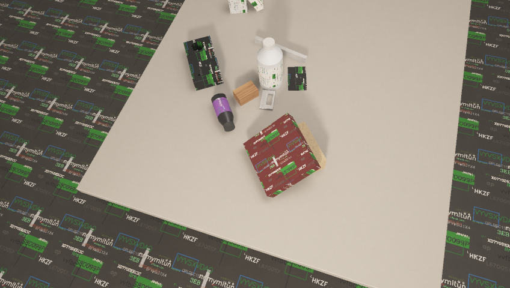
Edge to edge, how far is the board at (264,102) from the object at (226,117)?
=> 77 mm.
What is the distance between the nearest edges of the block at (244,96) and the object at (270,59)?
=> 23 mm.
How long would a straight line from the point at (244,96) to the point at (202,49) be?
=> 214 mm.
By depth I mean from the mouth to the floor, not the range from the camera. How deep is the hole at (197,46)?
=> 33 mm.
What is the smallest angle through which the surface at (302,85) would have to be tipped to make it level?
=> 0°.
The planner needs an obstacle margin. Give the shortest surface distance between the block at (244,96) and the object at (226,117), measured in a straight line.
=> 22 mm.
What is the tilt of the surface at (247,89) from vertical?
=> 90°.
